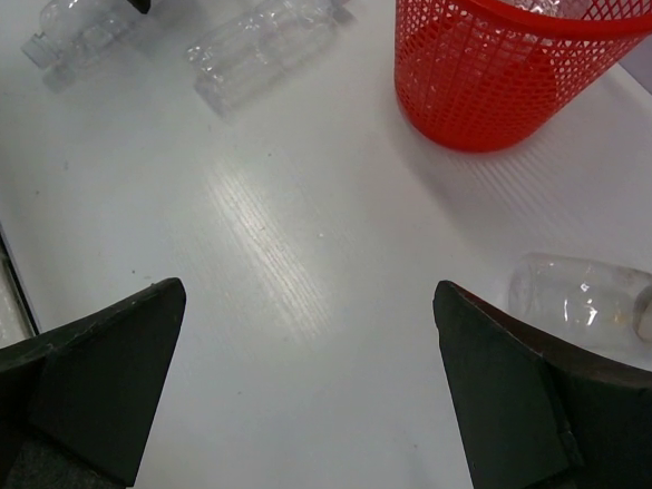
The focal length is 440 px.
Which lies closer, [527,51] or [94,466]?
[94,466]

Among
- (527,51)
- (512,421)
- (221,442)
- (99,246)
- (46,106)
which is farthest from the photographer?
(46,106)

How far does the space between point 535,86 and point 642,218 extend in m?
0.224

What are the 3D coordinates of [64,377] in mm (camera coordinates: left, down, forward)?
(50, 25, 83)

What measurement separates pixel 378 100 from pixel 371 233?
0.534 ft

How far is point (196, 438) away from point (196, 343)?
8.2 centimetres

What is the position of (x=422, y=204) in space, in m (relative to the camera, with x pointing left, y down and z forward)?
(-0.102, -0.042, 0.458)

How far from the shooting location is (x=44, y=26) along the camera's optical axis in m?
0.507

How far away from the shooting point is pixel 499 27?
0.277 meters

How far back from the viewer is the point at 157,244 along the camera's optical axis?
1.461 ft

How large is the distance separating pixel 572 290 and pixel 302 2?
46.1 cm

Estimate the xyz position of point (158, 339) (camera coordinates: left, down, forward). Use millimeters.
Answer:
(49, 28, 129)

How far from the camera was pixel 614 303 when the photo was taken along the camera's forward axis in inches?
16.66

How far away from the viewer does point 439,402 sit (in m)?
0.396

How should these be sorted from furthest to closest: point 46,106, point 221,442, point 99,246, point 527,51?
point 46,106 → point 99,246 → point 221,442 → point 527,51

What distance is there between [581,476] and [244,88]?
50.8cm

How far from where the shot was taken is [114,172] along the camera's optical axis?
472 millimetres

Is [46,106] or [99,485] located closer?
[99,485]

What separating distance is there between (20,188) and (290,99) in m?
0.311

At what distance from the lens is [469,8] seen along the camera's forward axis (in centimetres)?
27.5

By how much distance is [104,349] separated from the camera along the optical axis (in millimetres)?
98

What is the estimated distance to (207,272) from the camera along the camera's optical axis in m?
0.436

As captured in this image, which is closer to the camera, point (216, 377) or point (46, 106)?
point (216, 377)
